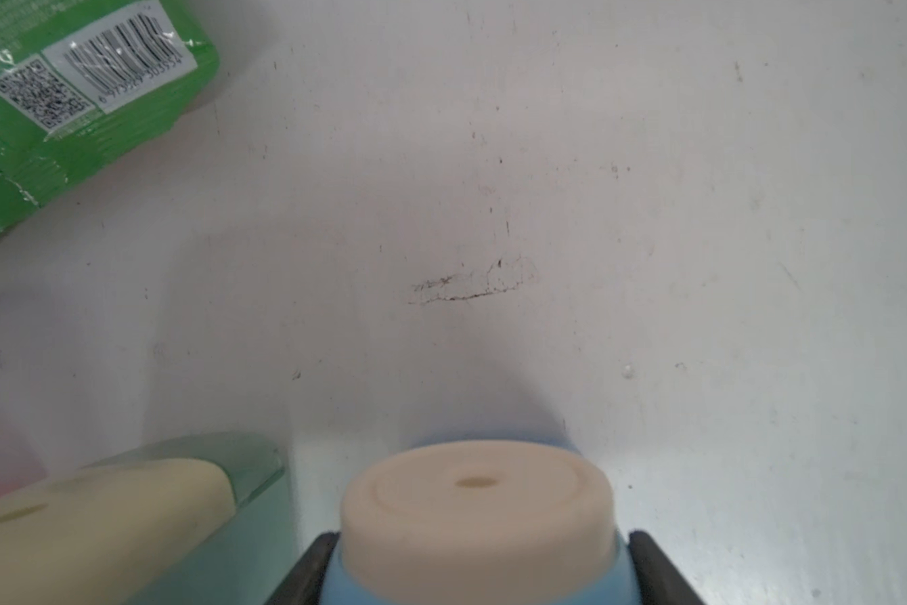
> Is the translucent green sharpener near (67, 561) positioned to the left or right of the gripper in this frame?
left
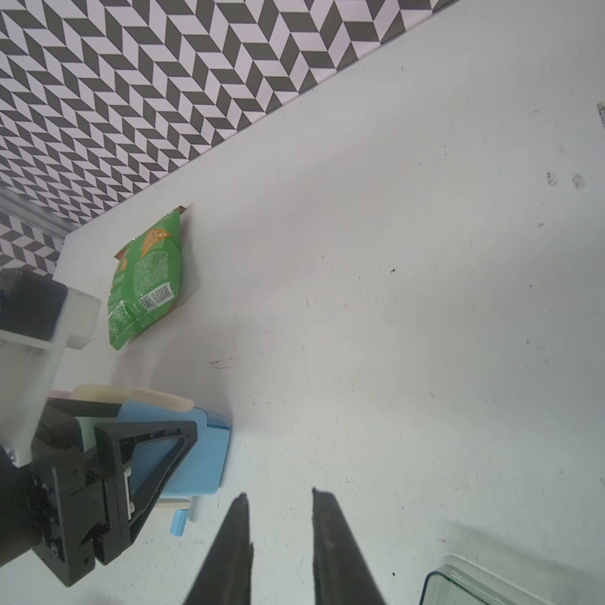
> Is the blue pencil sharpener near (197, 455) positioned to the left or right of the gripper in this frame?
left
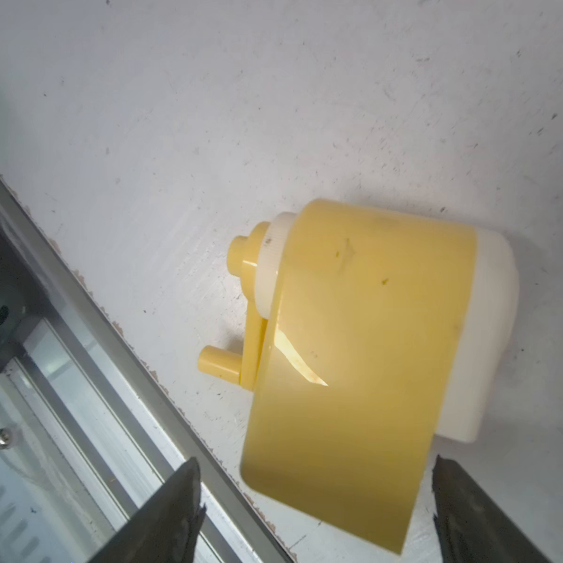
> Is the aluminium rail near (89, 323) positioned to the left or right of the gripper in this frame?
left
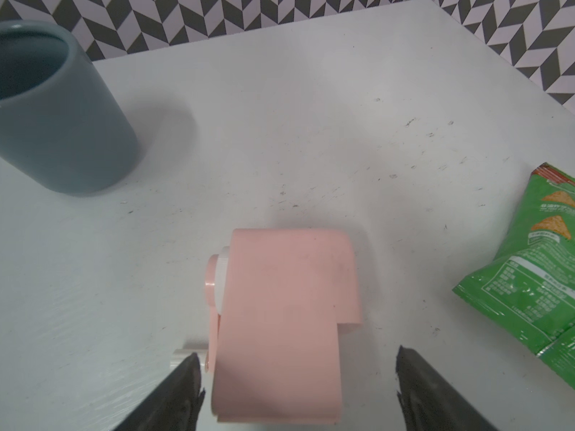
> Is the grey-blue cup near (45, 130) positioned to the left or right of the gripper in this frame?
left
